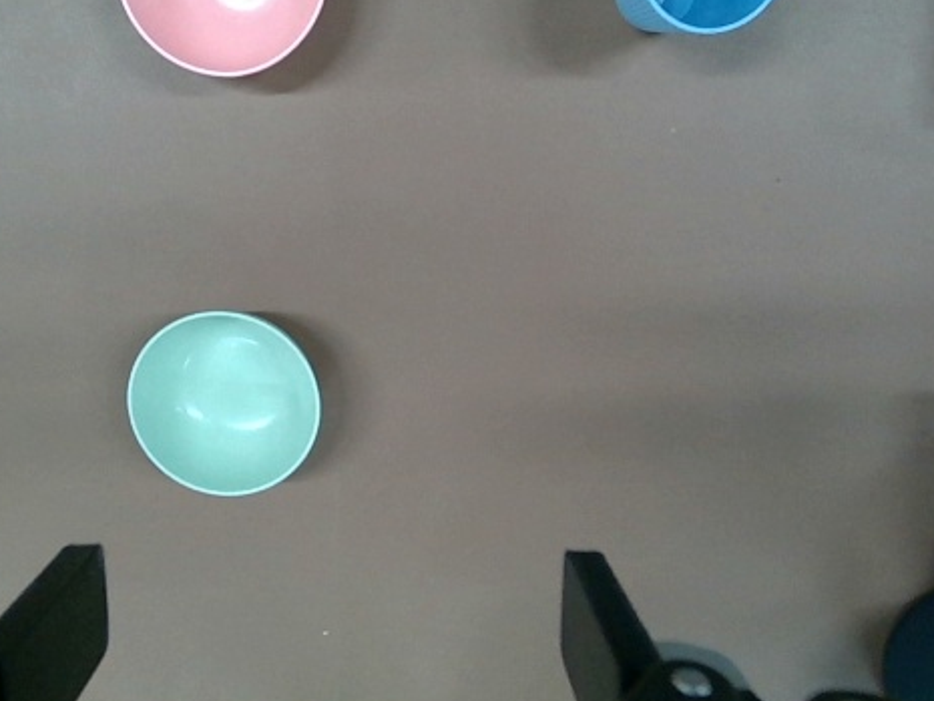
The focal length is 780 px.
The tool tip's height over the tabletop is 411 millimetres.
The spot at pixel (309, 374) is 27 millimetres above the tabletop.
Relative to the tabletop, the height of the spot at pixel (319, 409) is 26 millimetres.
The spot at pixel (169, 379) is 17 millimetres above the tabletop.
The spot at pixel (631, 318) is 0 millimetres above the tabletop.
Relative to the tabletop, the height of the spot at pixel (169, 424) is 23 millimetres.
